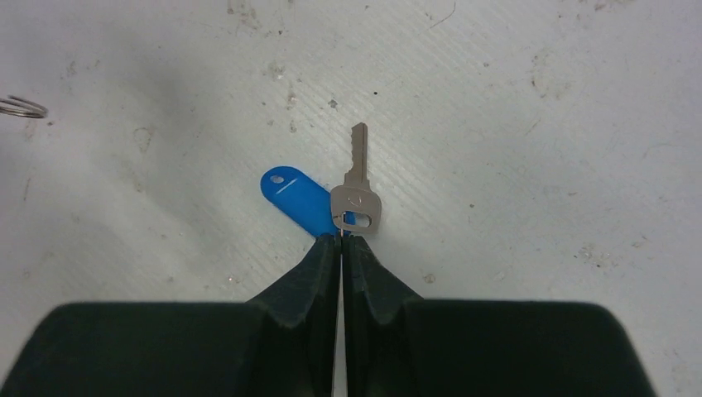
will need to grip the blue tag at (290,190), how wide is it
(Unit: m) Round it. About 0.02 m across.
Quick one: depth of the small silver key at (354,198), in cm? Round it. 16 cm.
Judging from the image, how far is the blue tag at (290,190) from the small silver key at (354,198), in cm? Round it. ~3 cm
